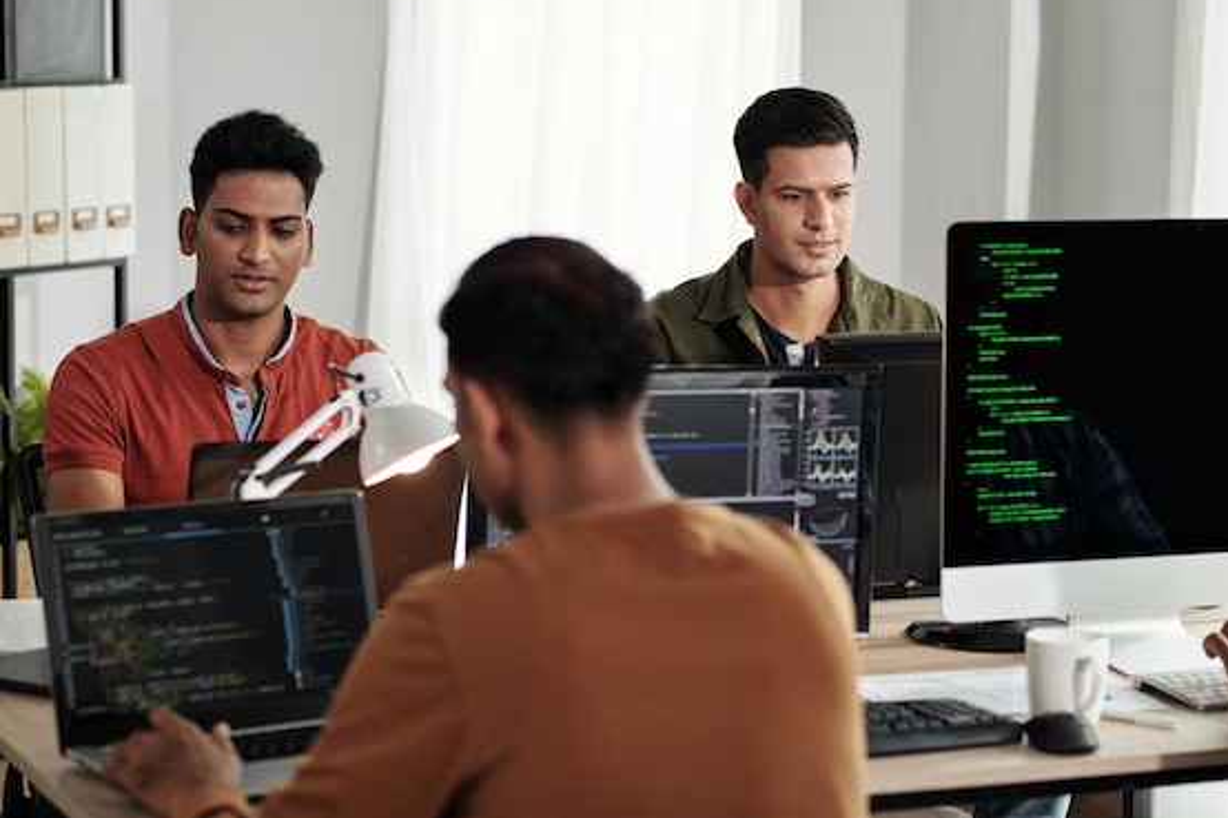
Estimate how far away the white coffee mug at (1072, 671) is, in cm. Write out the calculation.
Endpoints: (1090, 632), (1091, 724)
Actual size ≈ 10.1 cm
Size in pixels = √((1091 − 1090)² + (724 − 632)²) = 92 px
Focal length ≈ 2100 px
Distance from the camera = focal length × actual size / size in pixels = 2100 × 10.1 / 92 = 230.5 cm
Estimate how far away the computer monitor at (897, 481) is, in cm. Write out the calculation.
Endpoints: (876, 333), (882, 598)
Actual size ≈ 34.9 cm
Size in pixels = √((882 − 876)² + (598 − 333)²) = 265 px
Distance from the camera = focal length × actual size / size in pixels = 2100 × 34.9 / 265 = 276.6 cm
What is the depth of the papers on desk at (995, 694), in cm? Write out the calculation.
Endpoints: (861, 694), (1148, 694)
Actual size ≈ 33.9 cm
Size in pixels = 1148 − 861 = 287 px
Distance from the camera = focal length × actual size / size in pixels = 2100 × 33.9 / 287 = 248.0 cm
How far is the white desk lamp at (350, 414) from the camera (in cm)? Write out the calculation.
Endpoints: (239, 500), (386, 353)
Actual size ≈ 23.0 cm
Size in pixels = √((386 − 239)² + (500 − 353)²) = 208 px
Distance from the camera = focal length × actual size / size in pixels = 2100 × 23.0 / 208 = 232.2 cm
